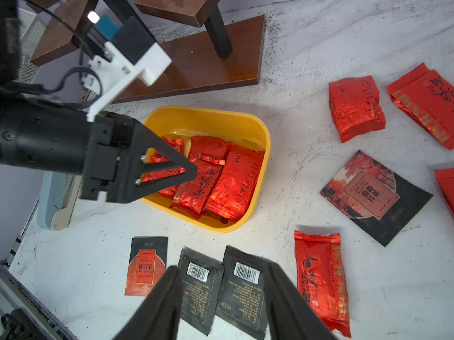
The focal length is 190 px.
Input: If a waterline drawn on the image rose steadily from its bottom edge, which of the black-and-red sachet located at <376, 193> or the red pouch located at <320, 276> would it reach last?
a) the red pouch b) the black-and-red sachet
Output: b
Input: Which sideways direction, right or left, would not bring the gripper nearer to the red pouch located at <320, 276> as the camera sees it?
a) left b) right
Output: a
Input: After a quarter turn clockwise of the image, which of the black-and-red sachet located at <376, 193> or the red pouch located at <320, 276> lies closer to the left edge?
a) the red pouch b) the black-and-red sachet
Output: a
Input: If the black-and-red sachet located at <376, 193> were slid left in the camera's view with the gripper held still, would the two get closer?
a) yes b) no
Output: a
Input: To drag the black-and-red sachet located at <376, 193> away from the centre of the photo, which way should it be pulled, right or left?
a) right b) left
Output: a
